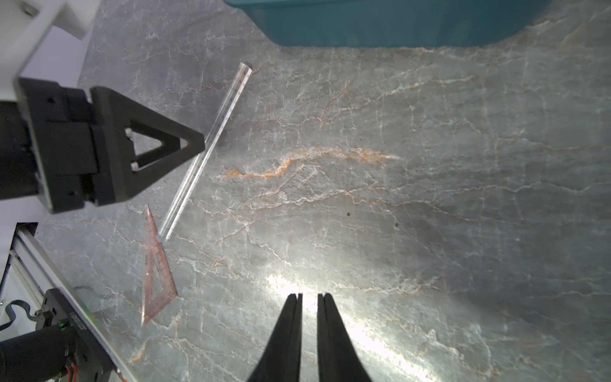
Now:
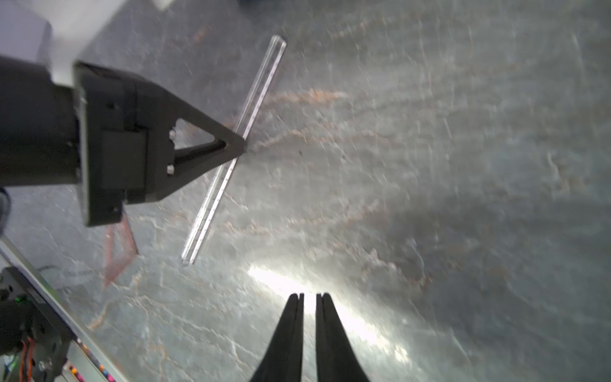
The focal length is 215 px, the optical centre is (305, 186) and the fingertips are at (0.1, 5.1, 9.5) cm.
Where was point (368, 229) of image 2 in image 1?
[425, 307]
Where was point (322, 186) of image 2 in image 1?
[373, 253]
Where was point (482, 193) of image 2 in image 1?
[560, 285]
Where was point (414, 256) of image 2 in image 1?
[479, 344]
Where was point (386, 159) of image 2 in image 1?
[445, 232]
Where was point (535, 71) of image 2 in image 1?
out of view
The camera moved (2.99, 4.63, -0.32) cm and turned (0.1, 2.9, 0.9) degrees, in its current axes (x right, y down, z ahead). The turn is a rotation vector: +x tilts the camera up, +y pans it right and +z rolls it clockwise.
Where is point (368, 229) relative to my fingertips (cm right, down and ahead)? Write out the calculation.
Same point in image 1: (425, 307)
Lens distortion: small, but non-square pixels can throw off triangulation
Depth by eye ≈ 15.1 cm
Right of the camera ≈ 4.4 cm
Down from the camera ≈ 2.8 cm
Offset = (right, down, depth) - fingertips = (4.4, 2.8, 15.1) - (0.1, 5.1, 9.5) = (4.3, -2.3, 5.6) cm
Between the fingers? no
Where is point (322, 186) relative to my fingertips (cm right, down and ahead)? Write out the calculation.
Same point in image 1: (373, 253)
Lens distortion: small
With the camera's turn undone = (373, 253) rotated by (-0.1, -2.9, -0.9) degrees = (362, 251)
Parallax in y = 251 - 186 = 65 px
Pixels from centre = 251 - 186 = 65 px
Depth = (focal length · move down - pixels from centre · move ahead) / parallax = (215 · 4.63 - 65 · (-0.32)) / 65 = (995.45 - (-20.8)) / 65 = 1016.25 / 65 = 15.6 cm
Right of the camera = (x - centre x) · depth / focal length = (322 - 305) · 15.6 / 215 = 1.2 cm
Down from the camera = (y - centre y) · depth / focal length = (186 - 186) · 15.6 / 215 = 0.0 cm
Offset = (right, down, depth) - fingertips = (1.2, 0.0, 15.6) - (0.1, 5.1, 9.5) = (1.1, -5.1, 6.1) cm
Between the fingers? no
